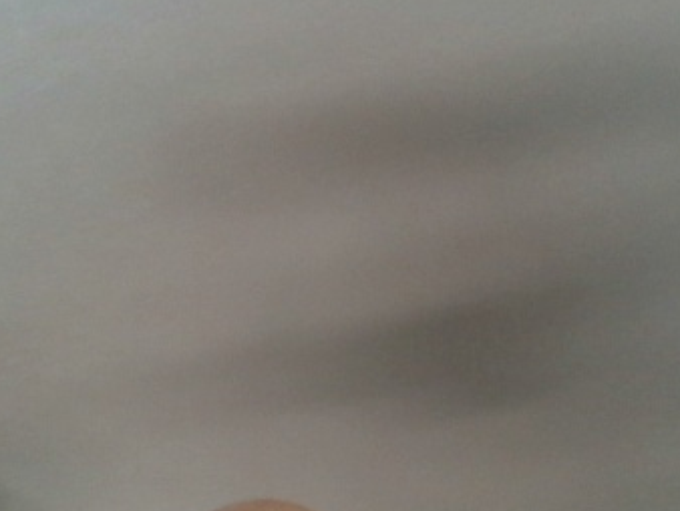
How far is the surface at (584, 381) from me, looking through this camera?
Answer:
12.5 inches
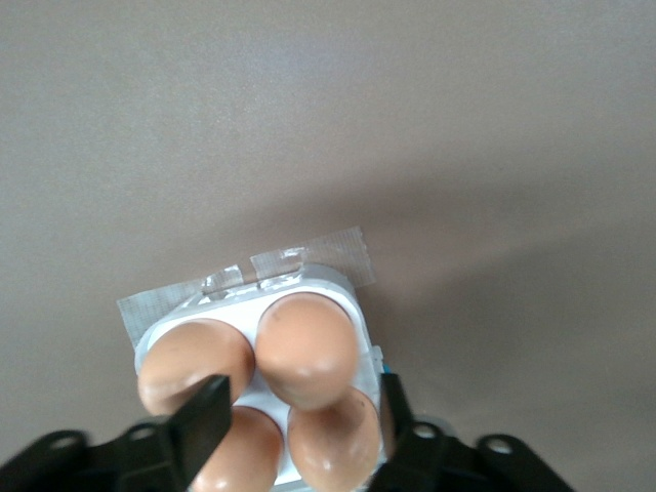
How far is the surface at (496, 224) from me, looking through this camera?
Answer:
7.7 inches
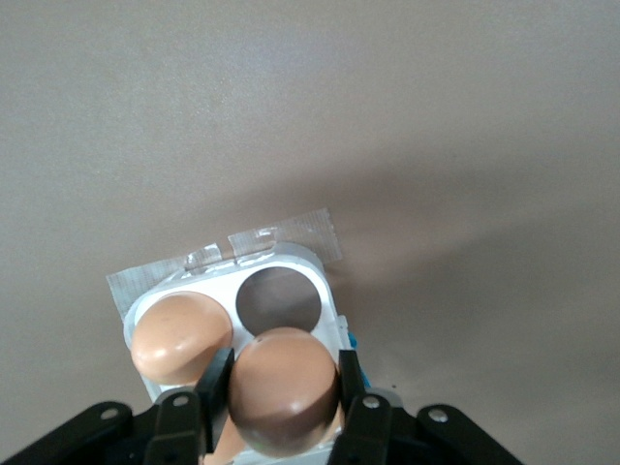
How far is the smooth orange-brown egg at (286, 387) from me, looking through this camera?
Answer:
5.3 inches
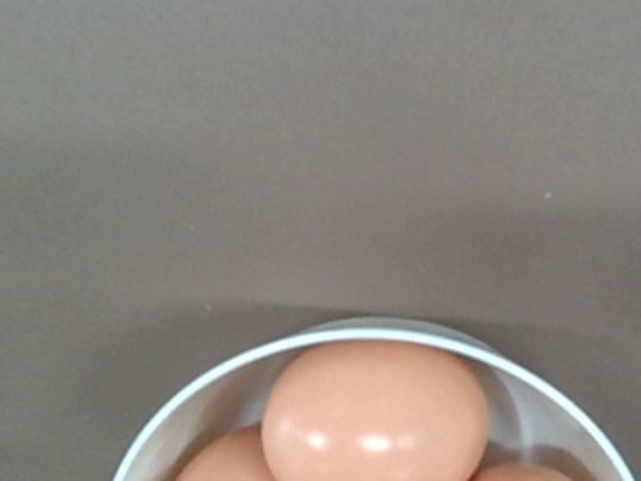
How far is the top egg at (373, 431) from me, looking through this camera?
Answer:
6.1 inches
